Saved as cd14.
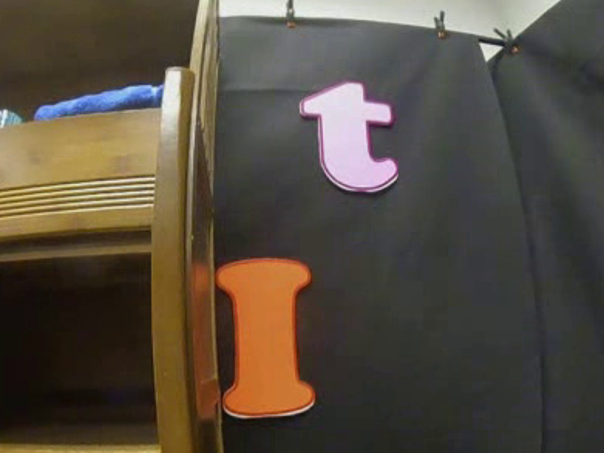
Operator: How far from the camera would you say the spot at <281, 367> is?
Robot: 0.876 m.
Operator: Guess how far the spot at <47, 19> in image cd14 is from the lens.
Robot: 0.785 m.
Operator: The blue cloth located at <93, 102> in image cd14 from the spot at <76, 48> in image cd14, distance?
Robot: 0.484 m.
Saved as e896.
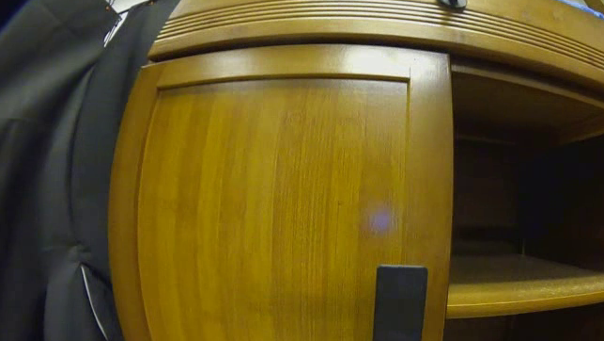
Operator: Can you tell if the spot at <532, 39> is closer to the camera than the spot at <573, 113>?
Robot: Yep.
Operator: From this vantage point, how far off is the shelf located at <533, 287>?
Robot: 0.203 m.
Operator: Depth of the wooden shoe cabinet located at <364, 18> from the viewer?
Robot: 0.218 m.
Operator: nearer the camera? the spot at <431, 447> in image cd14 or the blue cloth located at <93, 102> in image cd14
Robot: The blue cloth located at <93, 102> in image cd14.
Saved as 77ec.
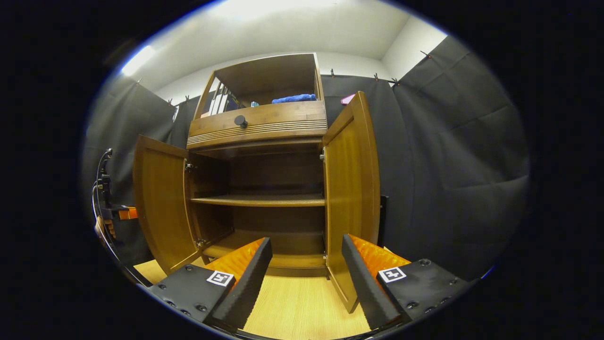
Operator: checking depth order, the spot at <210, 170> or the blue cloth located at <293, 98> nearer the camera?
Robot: The blue cloth located at <293, 98>.
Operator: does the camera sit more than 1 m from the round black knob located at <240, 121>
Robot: Nope.
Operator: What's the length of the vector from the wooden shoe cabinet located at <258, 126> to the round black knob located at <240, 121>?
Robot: 0.069 m.
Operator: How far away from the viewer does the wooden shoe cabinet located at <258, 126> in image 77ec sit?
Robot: 0.493 m.
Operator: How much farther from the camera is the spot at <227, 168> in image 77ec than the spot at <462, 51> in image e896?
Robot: 0.630 m.
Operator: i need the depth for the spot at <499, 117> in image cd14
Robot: 1.143 m.
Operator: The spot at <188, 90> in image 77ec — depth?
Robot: 1.021 m.
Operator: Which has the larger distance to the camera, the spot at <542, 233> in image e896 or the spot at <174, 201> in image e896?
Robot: The spot at <542, 233> in image e896.
